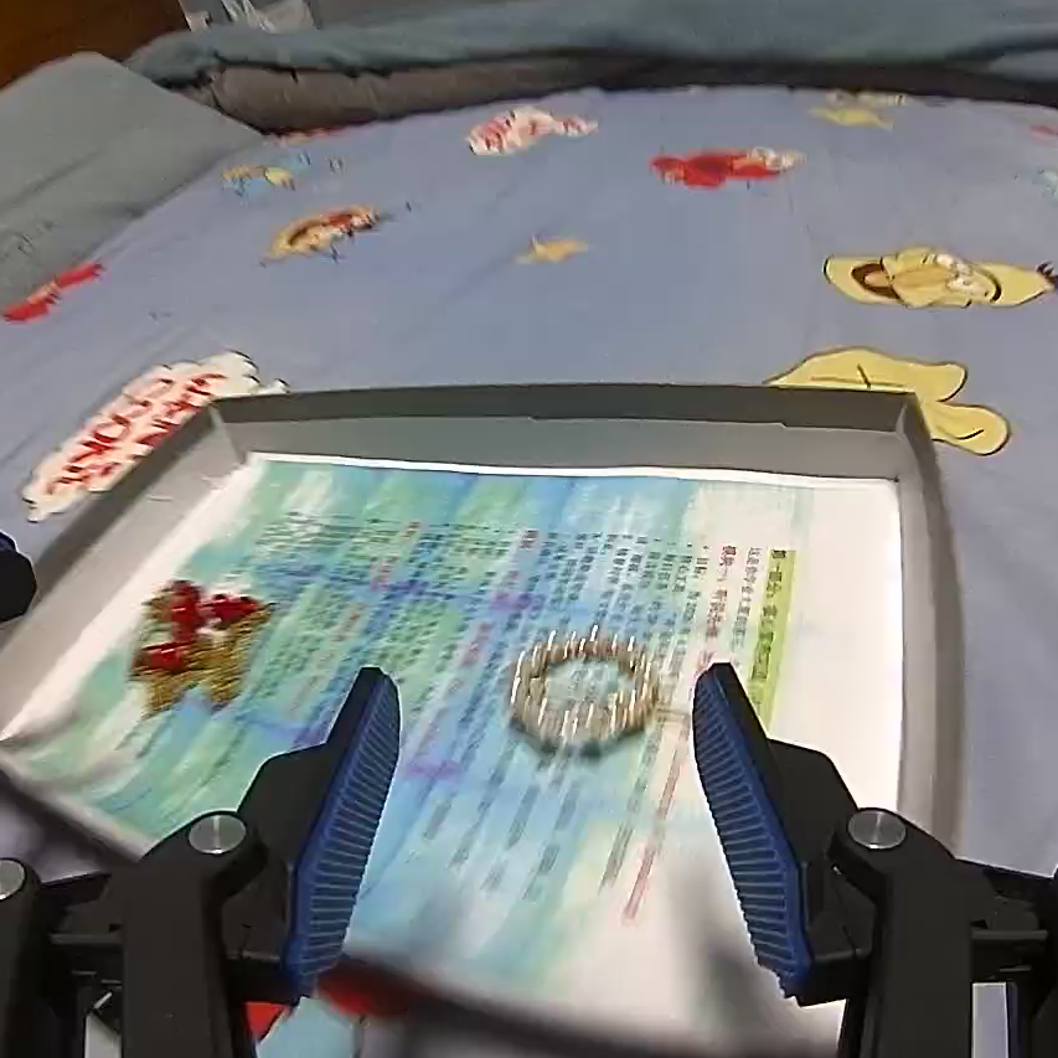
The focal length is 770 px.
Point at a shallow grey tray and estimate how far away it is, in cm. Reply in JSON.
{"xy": [934, 583], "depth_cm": 17.0}
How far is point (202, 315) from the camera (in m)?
0.521
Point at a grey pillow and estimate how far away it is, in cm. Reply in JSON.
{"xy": [4, 199], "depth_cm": 73.8}
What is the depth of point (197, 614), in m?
0.257
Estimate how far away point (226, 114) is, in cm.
109.0
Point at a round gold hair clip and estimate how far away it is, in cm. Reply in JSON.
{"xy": [583, 695], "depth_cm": 20.1}
